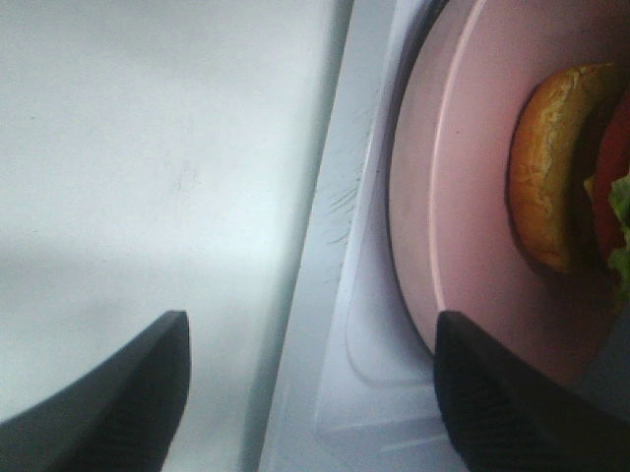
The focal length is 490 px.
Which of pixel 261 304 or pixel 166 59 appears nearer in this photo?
pixel 166 59

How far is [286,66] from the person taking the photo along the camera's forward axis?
0.22 m

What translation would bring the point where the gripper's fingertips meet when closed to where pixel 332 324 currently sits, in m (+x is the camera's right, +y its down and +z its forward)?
(0.006, 0.009, 0.065)

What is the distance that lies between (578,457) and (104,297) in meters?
0.17

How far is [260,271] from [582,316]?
0.18 meters

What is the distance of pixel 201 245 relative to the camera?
208mm

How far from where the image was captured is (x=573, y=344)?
0.865ft

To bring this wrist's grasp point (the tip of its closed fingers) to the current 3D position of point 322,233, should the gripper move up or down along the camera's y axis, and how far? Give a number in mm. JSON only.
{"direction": "up", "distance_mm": 24}

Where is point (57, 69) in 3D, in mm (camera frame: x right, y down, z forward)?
(-87, -50, 168)

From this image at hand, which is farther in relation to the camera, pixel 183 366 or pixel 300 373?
pixel 300 373

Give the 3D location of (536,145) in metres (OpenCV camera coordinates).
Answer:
(0.106, -0.034, 0.236)

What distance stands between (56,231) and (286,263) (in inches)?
3.95

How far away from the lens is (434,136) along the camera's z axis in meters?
0.17

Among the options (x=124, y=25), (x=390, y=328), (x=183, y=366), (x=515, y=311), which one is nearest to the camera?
(x=183, y=366)

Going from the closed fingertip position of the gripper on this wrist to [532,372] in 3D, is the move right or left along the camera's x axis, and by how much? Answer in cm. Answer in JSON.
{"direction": "right", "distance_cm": 3.9}

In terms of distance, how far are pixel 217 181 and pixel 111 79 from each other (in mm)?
56

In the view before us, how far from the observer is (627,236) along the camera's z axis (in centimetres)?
20.6

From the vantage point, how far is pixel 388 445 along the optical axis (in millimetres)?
204

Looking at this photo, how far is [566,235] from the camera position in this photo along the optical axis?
9.49 inches

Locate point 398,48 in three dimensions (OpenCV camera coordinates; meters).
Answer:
(0.033, -0.067, 0.198)

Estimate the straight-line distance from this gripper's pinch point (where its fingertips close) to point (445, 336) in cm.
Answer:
3.1

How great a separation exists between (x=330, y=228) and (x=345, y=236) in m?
0.01

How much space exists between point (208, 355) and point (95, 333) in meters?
0.05

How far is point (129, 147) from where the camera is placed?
0.18 metres

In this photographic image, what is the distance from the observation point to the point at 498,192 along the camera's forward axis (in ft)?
0.81

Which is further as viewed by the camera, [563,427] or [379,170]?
[379,170]

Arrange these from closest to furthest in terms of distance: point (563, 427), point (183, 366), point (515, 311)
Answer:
point (563, 427) < point (183, 366) < point (515, 311)
